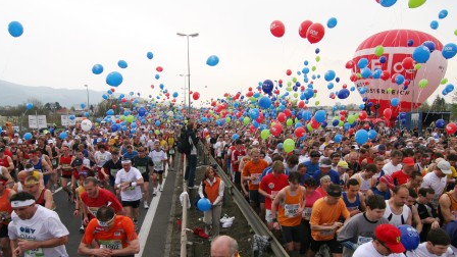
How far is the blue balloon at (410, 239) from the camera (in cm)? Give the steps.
Opposite edges: (404, 224), (410, 251)
True size ~ 32.7 cm
Size in the image = sqrt((410 - 404)**2 + (251 - 224)**2) = 28 px
Focal length ~ 320 px
Distance = focal length * true size / size in the image = 320 * 32.7 / 28 = 373.7 cm
